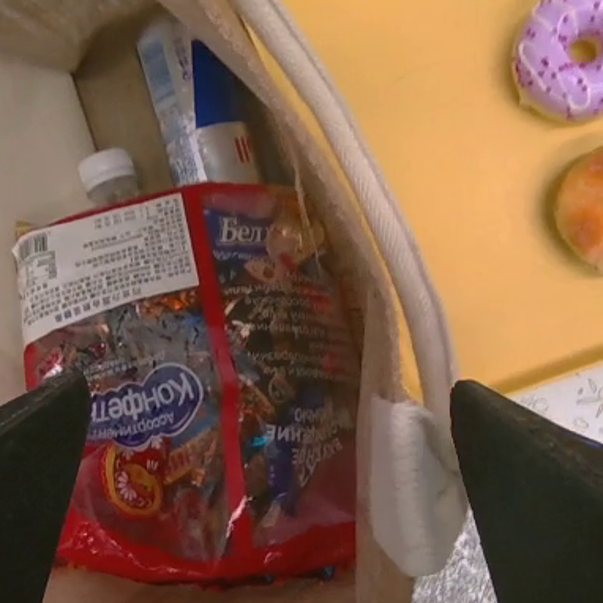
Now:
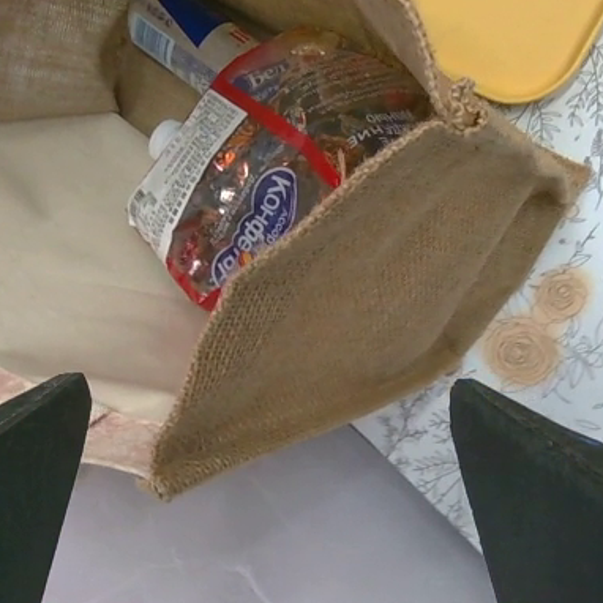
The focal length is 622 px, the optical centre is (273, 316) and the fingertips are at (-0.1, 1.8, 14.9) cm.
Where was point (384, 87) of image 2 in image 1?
[327, 364]
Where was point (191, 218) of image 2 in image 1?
[81, 332]
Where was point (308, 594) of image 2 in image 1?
out of view
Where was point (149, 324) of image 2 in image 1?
out of view
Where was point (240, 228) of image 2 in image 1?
[121, 389]
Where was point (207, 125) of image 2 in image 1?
[154, 246]
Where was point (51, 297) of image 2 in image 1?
out of view
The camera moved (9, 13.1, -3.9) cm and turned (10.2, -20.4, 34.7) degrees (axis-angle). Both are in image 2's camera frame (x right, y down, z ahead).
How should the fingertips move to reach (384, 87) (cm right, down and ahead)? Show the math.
Same point in image 1: (327, 364)
Lens distortion: small
Without the rotation = (327, 364) rotated by (-10.2, 20.4, -34.7) degrees = (615, 366)
Parallax in y = 366 - 87 = 279 px
Pixels from centre = 366 - 316 = 50 px
Depth = (focal length · move down - pixels from centre · move ahead) / parallax = (622 · 13.1 - 50 · (-3.9)) / 279 = (8148.2 - (-195)) / 279 = 8343.2 / 279 = 29.9 cm
Right of the camera = (x - centre x) · depth / focal length = (384 - 273) · 29.9 / 622 = 5.3 cm
Down from the camera = (y - centre y) · depth / focal length = (87 - 316) · 29.9 / 622 = -11.0 cm
Offset = (right, down, depth) - fingertips = (5.3, -11.0, 29.9) - (-0.1, 1.8, 14.9) = (5.4, -12.8, 15.0) cm
Is that point where the fingertips would close? no
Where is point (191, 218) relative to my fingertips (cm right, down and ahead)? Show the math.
Same point in image 1: (81, 332)
Lens distortion: small
Without the rotation = (81, 332) rotated by (-10.2, 20.4, -34.7) degrees = (369, 478)
Parallax in y = 478 - 218 = 260 px
Pixels from centre = 478 - 316 = 162 px
Depth = (focal length · move down - pixels from centre · move ahead) / parallax = (622 · 13.1 - 162 · (-3.9)) / 260 = (8148.2 - (-631.8)) / 260 = 8780 / 260 = 33.8 cm
Right of the camera = (x - centre x) · depth / focal length = (191 - 273) · 33.8 / 622 = -4.5 cm
Down from the camera = (y - centre y) · depth / focal length = (218 - 316) · 33.8 / 622 = -5.3 cm
Offset = (right, down, depth) - fingertips = (-4.5, -5.3, 33.8) - (-0.1, 1.8, 14.9) = (-4.4, -7.1, 18.9) cm
Is that point where the fingertips would close? no
